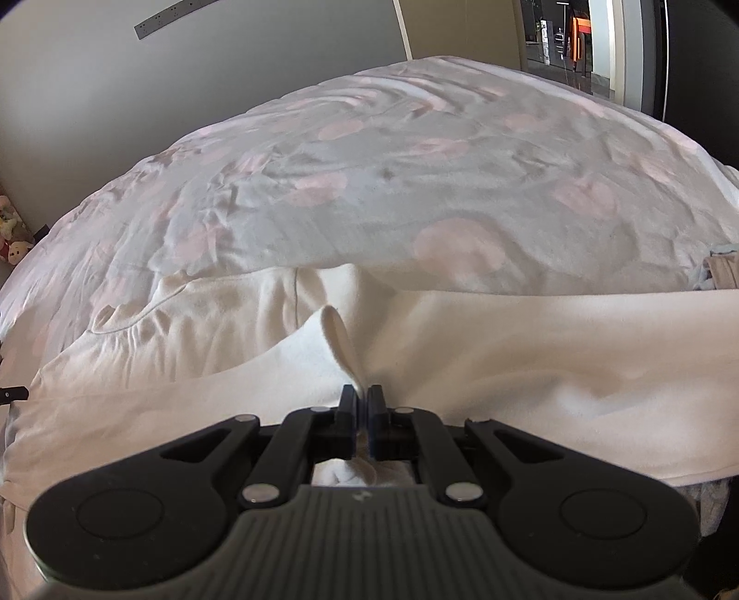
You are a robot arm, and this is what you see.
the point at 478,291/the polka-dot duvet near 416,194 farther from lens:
polka-dot duvet near 416,194
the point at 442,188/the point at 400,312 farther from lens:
point at 442,188
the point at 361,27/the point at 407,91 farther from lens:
point at 361,27
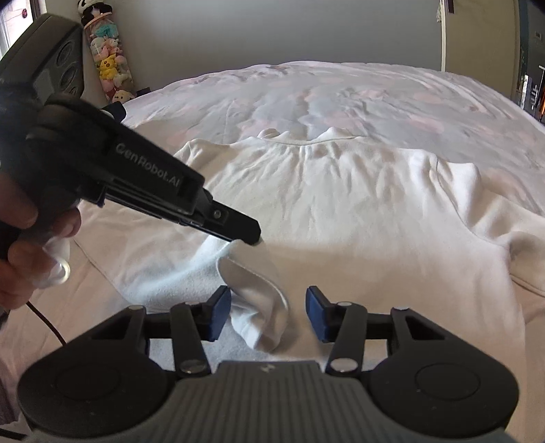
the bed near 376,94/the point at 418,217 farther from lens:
bed near 376,94
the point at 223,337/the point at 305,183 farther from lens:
point at 305,183
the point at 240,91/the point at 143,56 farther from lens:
point at 143,56
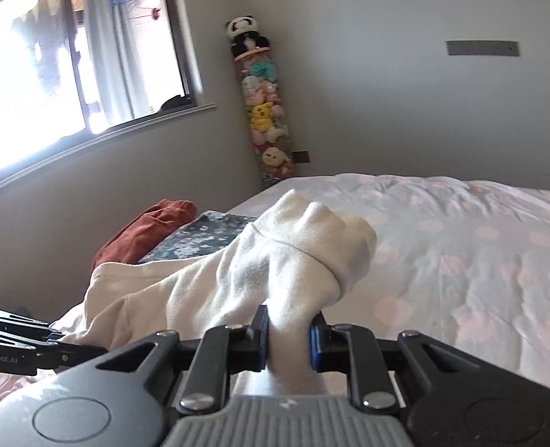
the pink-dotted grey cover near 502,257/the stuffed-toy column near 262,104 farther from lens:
stuffed-toy column
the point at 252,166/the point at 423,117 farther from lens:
point at 252,166
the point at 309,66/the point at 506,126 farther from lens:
point at 309,66
